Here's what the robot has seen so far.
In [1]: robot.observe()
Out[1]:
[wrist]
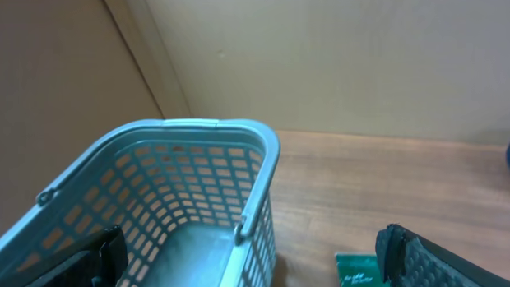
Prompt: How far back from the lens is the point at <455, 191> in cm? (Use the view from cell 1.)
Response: 52.9 centimeters

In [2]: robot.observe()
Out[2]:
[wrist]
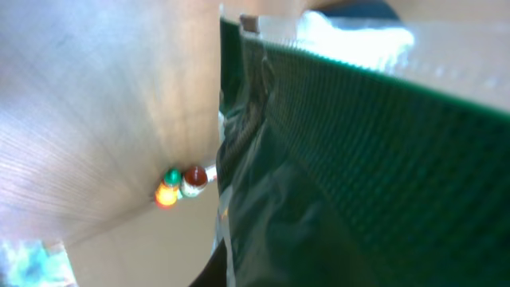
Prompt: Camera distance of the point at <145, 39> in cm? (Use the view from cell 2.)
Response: 24.9 centimeters

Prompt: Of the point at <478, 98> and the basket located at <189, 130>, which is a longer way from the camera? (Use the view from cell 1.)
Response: The point at <478, 98>

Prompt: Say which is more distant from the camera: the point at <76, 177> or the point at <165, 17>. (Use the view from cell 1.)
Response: The point at <165, 17>

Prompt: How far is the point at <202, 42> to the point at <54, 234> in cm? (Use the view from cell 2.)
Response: 65.6 centimeters

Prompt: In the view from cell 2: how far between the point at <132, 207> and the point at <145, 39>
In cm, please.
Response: 64.2 centimeters

